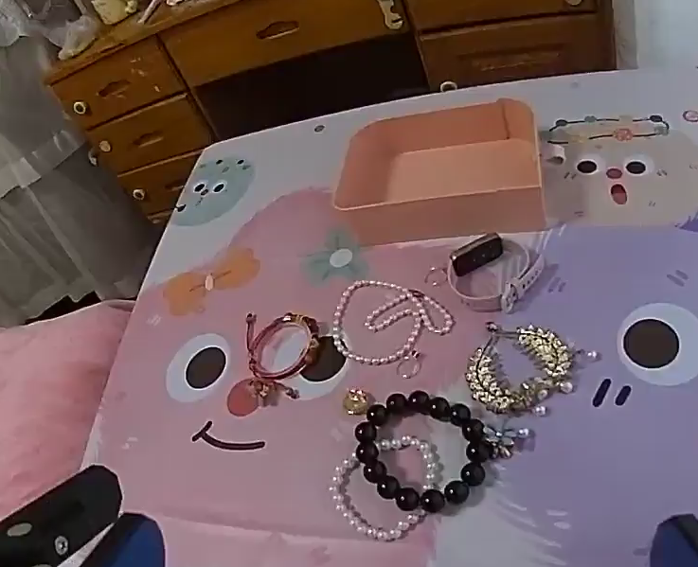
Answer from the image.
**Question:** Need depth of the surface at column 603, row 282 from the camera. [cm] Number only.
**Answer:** 40.3

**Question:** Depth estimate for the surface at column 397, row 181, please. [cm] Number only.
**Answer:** 55.2

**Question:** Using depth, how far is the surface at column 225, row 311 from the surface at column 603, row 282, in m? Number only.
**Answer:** 0.327

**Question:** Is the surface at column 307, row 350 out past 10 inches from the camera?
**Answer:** Yes.

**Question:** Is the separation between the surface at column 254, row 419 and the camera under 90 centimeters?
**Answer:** Yes.

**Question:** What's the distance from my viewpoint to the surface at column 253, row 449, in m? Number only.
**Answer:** 0.420

